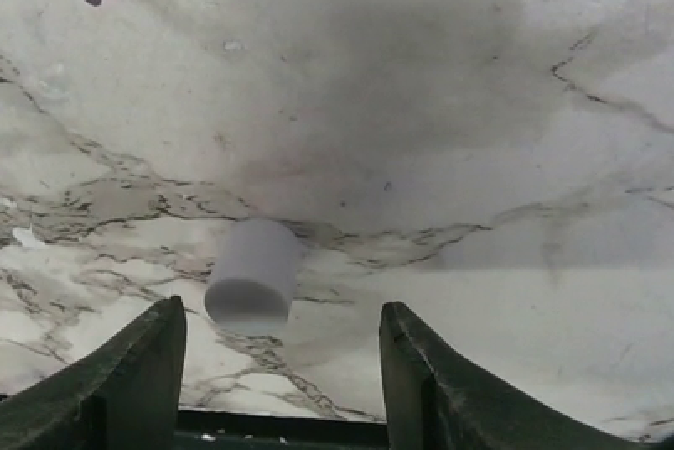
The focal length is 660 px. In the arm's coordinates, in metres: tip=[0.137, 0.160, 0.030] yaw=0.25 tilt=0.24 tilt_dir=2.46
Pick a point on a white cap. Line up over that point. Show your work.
White cap: at (255, 271)
Where the gripper would land: (281, 319)
Offset right in the picture: about -0.005 m
Offset up in the picture: about 0.012 m
Picture right, in the arm's axes = (cos(yaw), sin(yaw)) = (cos(0.25), sin(0.25)) = (0.969, 0.247)
Picture up, in the arm's axes = (-sin(yaw), cos(yaw)) = (-0.247, 0.969)
Move = offset right * picture right + offset up * picture up = -0.005 * (0.969, 0.247) + 0.012 * (-0.247, 0.969) = (-0.008, 0.010) m
Goal = tip + move = (0.137, 0.160) + (-0.008, 0.010) = (0.129, 0.170) m
Distance to move = sqrt((-0.008)^2 + 0.010^2) = 0.013 m
Lined up before moving (within 0.02 m)? 0.013 < 0.02, so yes
